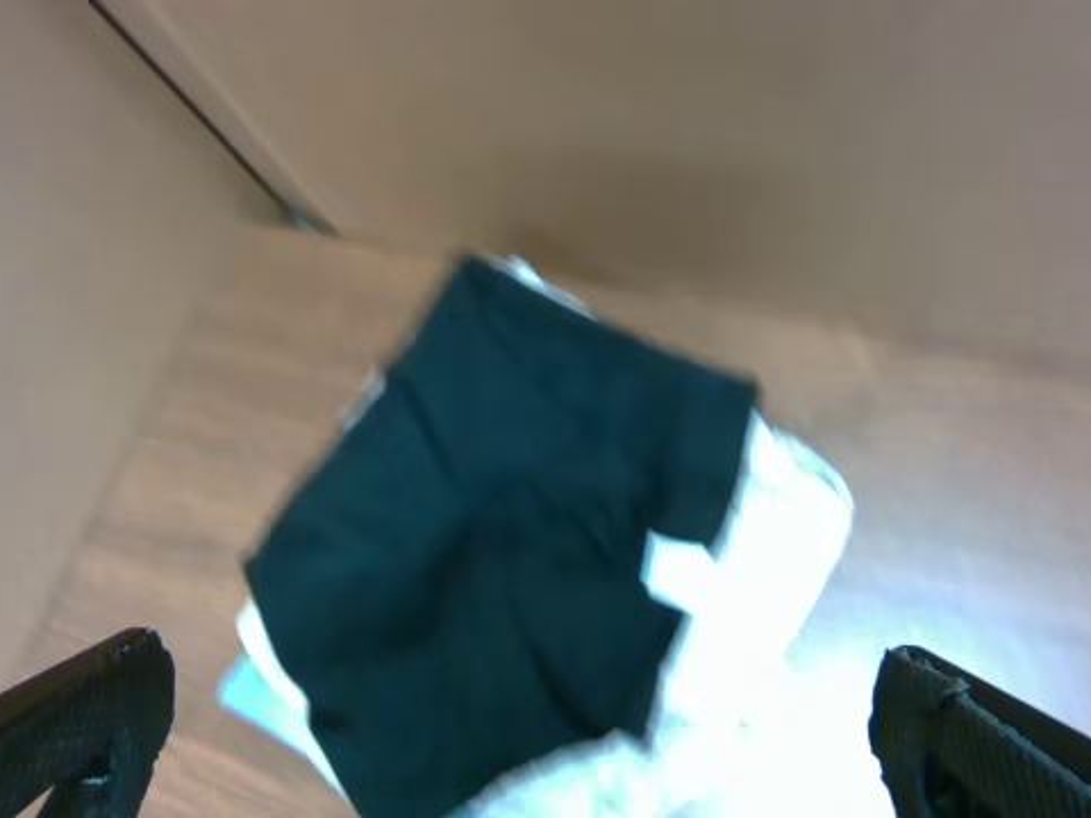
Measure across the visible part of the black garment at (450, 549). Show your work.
Actual size ≈ 20.8 cm
Edges: (307, 484), (666, 649)
Size in pixels = sqrt((666 - 307)^2 + (649 - 484)^2) = 395 px
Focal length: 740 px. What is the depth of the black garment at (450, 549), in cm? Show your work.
Depth = focal length * actual size / size in pixels = 740 * 20.8 / 395 = 39.0 cm
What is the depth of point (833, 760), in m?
0.405
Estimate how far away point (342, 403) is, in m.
0.536
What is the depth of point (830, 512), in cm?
41.1
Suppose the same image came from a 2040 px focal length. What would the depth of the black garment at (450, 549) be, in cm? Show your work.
Depth = focal length * actual size / size in pixels = 2040 * 20.8 / 395 = 107.4 cm
